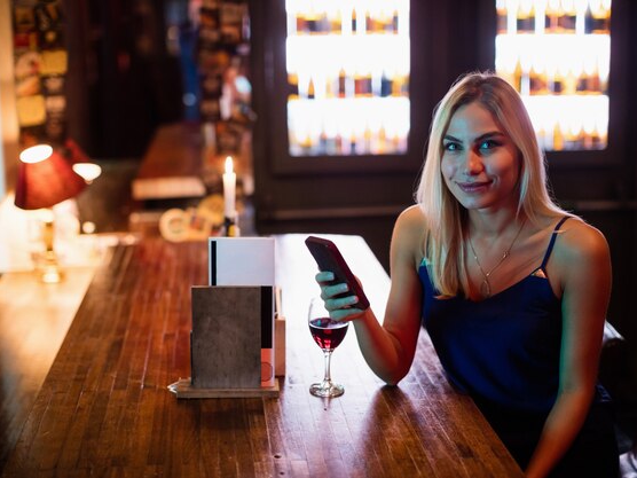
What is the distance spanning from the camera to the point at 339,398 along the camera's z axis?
2.14 m

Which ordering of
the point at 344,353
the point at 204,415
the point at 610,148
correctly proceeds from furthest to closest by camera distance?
1. the point at 610,148
2. the point at 344,353
3. the point at 204,415

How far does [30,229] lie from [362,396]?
2.39m

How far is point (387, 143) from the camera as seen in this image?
17.1 feet

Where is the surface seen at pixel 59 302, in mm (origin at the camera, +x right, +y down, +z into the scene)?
(-928, 225, 3433)

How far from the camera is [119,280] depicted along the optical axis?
330cm

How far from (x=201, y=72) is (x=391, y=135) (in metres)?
1.32

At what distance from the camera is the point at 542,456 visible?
7.01ft

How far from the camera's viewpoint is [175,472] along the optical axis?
178 cm

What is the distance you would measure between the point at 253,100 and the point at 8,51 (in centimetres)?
128

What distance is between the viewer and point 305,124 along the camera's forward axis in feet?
16.9

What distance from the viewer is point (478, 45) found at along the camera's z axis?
5.06 meters

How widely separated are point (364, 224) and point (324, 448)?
3.43 metres

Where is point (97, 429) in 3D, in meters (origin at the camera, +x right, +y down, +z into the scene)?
(-0.45, 0.39, 1.98)

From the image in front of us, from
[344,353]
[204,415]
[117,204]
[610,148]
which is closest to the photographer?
[204,415]

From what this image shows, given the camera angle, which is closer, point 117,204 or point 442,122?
point 442,122

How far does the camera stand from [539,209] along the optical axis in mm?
2279

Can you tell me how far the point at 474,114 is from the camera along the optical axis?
7.21ft

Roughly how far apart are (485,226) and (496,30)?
293cm

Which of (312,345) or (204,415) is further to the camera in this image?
(312,345)

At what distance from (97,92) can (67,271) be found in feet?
22.8

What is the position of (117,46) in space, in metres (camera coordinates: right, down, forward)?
(-2.32, -2.22, 11.05)

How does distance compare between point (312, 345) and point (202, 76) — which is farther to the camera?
point (202, 76)
